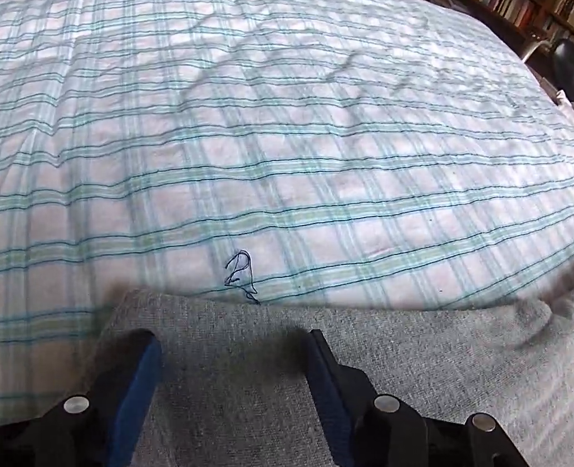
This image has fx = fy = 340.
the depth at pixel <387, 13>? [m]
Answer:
0.427 metres
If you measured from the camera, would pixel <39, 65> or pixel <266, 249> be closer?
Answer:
Pixel <266, 249>
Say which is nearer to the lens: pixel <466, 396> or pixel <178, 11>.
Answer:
Pixel <466, 396>
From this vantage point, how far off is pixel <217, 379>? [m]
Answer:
0.098 metres
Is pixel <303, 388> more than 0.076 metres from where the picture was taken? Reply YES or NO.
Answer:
YES
